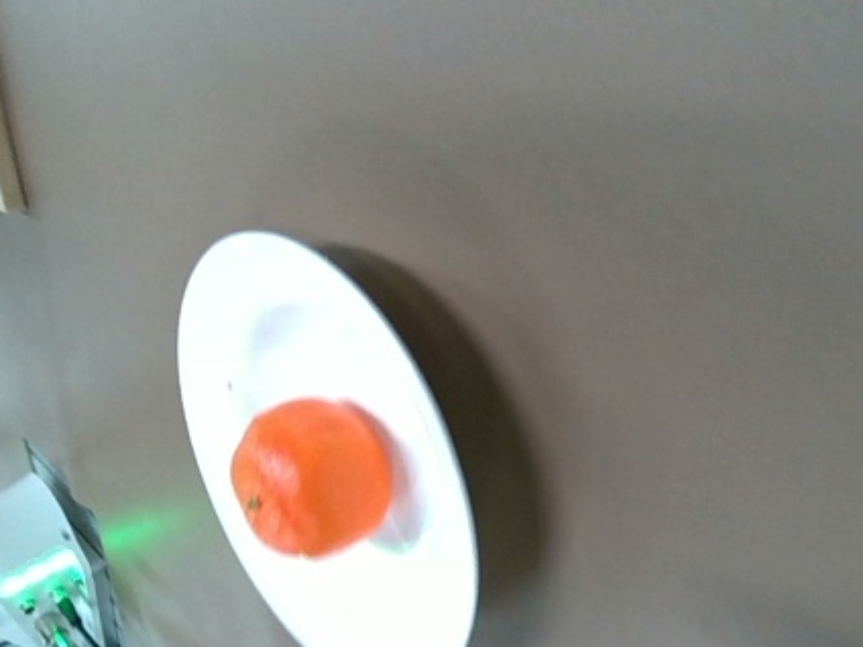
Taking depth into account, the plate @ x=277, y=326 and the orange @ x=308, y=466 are 79 mm apart.
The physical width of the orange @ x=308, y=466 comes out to 66 mm.
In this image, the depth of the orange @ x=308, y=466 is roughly 319 mm.
